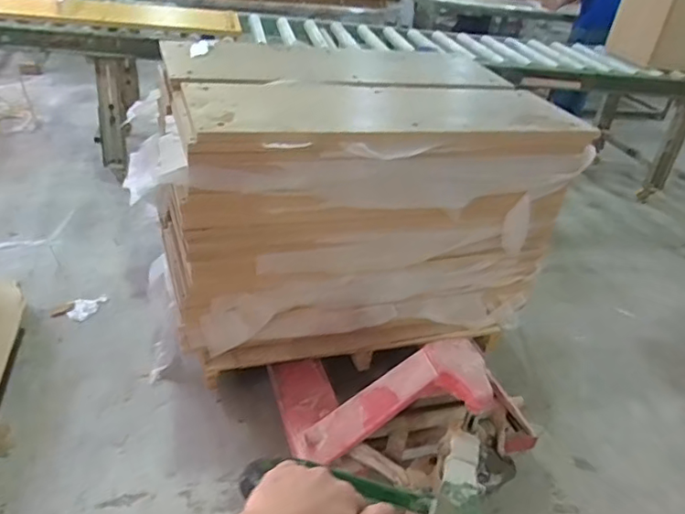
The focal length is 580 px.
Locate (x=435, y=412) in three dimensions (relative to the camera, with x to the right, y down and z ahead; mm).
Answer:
(239, 397, 1483)

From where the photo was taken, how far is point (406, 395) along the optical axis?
131.6 cm

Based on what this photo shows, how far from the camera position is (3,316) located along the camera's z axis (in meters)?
1.82

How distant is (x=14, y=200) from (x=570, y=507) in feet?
7.78

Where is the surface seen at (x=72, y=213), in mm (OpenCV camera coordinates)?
(-1179, -190, 2493)

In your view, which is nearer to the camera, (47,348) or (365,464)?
(365,464)

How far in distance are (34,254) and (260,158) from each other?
1356 millimetres

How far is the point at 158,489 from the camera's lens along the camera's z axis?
146.7 cm

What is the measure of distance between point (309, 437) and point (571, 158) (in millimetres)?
1098

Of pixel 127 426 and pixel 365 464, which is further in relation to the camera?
pixel 127 426

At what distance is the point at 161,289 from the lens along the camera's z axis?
183.8cm

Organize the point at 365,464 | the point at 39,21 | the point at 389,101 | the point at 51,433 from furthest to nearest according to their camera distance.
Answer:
the point at 39,21
the point at 389,101
the point at 51,433
the point at 365,464

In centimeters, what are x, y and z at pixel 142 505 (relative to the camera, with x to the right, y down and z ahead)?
(-50.3, 62.3, 143.5)

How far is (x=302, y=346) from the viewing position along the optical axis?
1748 mm

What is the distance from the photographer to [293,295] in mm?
1680

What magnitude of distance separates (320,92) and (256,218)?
503mm

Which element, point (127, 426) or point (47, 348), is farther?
point (47, 348)

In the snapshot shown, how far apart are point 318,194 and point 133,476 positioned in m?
0.89

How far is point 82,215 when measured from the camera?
8.207 feet

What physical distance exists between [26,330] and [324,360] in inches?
39.03

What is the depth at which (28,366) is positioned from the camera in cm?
177.7

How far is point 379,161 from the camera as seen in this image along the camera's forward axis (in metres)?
1.51

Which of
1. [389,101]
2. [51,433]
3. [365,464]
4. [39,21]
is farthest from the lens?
[39,21]
